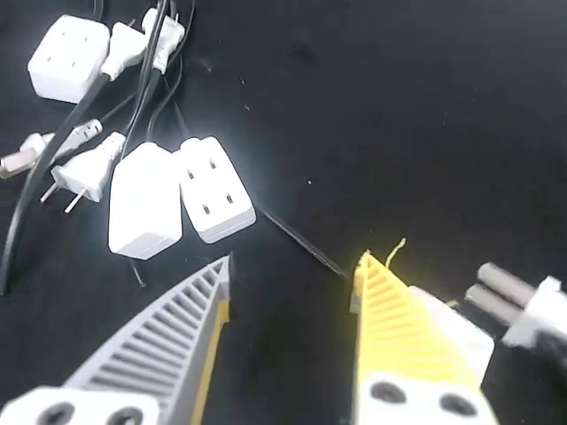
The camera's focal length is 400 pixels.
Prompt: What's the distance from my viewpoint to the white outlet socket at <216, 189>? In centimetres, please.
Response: 19.7 cm

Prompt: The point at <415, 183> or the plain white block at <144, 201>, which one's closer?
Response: the plain white block at <144, 201>

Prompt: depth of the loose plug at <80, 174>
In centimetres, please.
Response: 19.9 cm

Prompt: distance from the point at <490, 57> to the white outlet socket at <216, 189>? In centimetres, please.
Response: 26.8 cm

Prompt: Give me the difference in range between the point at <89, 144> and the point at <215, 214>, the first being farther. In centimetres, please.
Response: 3.8 cm

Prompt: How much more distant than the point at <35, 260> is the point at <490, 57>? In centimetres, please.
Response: 13.6 cm

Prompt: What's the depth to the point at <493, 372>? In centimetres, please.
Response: 21.6 cm

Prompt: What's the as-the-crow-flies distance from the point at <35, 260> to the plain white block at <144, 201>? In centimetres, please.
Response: 6.1 cm

